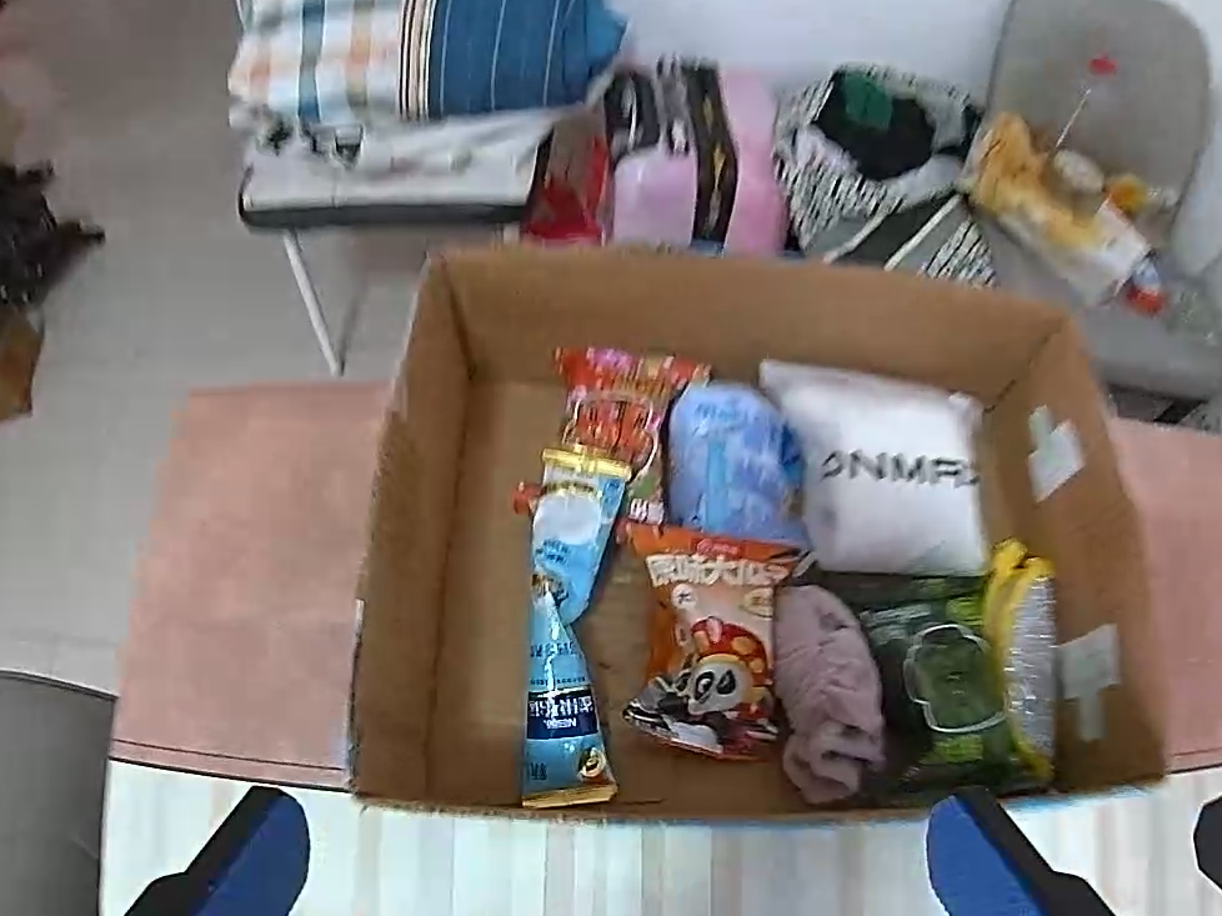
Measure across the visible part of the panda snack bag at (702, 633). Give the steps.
Physical size ≈ 10.2 cm
Opposite edges: (691, 751), (712, 535)
Apparent size = √((712 - 691)² + (751 - 535)²) = 217 px
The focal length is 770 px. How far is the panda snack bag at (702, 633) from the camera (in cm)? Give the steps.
Distance from the camera = focal length · physical size / apparent size = 770 · 10.2 / 217 = 36.2 cm
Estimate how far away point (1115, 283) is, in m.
0.806
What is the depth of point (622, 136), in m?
0.854
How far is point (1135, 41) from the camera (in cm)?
70.5
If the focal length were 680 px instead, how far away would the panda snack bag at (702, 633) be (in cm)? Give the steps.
Distance from the camera = focal length · physical size / apparent size = 680 · 10.2 / 217 = 32.0 cm
